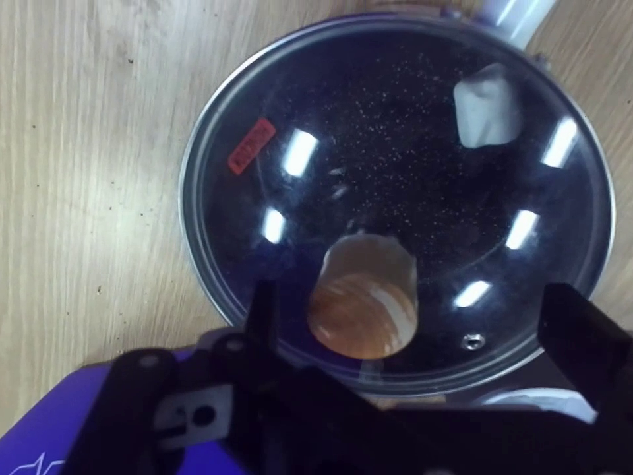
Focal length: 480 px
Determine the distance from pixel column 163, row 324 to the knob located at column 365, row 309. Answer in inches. Around 9.9 inches
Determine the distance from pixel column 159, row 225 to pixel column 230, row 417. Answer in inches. Around 9.1 inches
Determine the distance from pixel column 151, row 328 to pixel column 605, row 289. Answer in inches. Around 12.3 inches
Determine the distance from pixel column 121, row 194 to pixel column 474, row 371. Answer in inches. Around 9.5 inches
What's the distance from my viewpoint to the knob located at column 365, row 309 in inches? Around 6.2 inches
